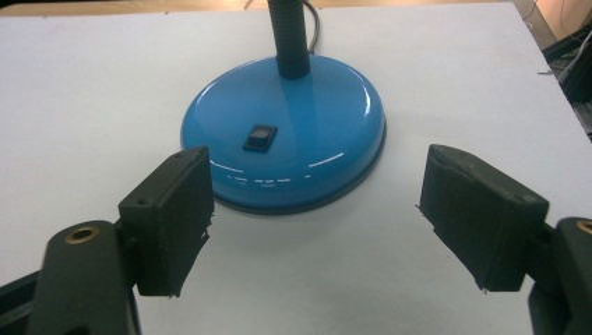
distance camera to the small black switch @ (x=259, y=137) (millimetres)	181
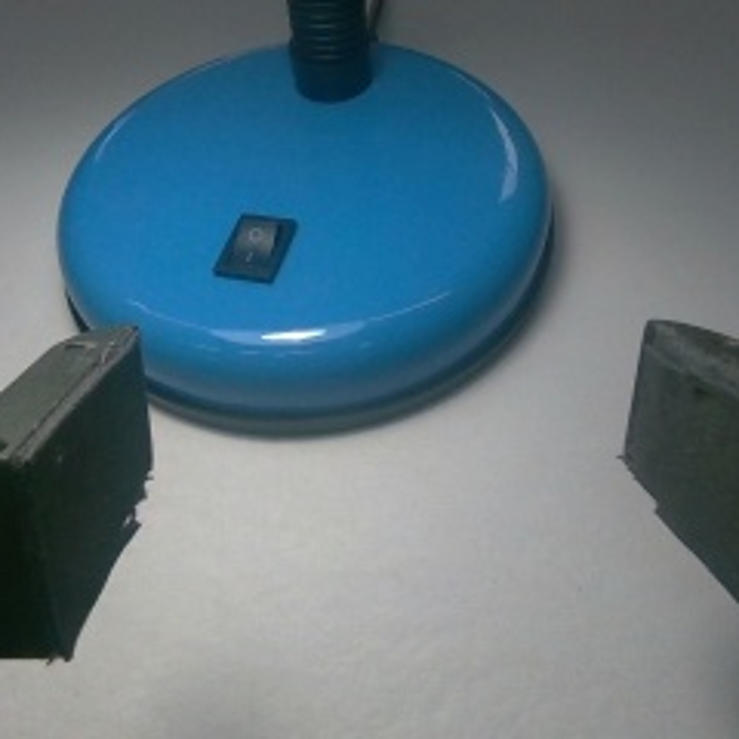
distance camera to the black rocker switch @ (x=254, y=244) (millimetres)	166
